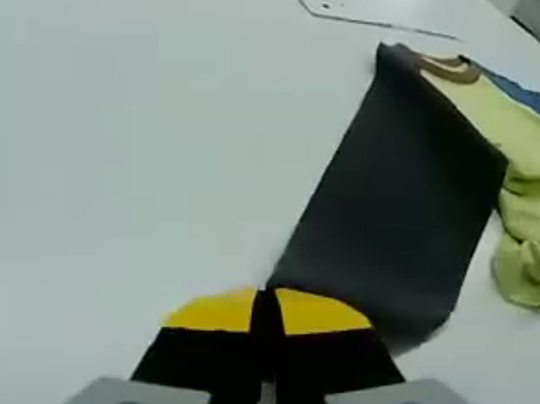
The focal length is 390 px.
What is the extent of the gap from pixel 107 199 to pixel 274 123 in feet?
0.441

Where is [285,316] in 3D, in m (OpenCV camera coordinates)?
(0.004, 0.032, 0.103)

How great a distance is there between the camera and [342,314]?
102 mm

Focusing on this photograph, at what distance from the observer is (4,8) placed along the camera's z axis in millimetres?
281

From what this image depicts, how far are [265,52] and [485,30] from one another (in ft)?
1.850

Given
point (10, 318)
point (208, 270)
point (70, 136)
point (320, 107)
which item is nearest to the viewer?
point (10, 318)

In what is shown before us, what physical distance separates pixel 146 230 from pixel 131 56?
0.164 m

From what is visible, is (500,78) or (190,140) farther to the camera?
(500,78)

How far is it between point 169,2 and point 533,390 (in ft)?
1.538

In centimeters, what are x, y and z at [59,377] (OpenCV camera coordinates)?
(-8.9, 8.2, 14.0)

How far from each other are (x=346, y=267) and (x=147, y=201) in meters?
0.115

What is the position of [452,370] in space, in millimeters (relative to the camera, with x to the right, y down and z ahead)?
(102, 101, 190)

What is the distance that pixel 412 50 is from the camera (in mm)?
445

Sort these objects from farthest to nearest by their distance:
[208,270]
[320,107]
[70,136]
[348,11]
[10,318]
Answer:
[348,11] > [320,107] > [70,136] > [208,270] > [10,318]

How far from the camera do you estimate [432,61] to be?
0.414 m

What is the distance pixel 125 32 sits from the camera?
1.002 feet

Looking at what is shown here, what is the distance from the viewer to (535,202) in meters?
0.285

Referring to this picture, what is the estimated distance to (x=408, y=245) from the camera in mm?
225

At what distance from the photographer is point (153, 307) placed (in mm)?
175

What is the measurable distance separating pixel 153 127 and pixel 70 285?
0.399 feet

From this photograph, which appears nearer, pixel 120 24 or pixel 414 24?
pixel 120 24

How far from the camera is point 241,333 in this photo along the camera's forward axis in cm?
9.4

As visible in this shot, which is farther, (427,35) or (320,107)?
(427,35)
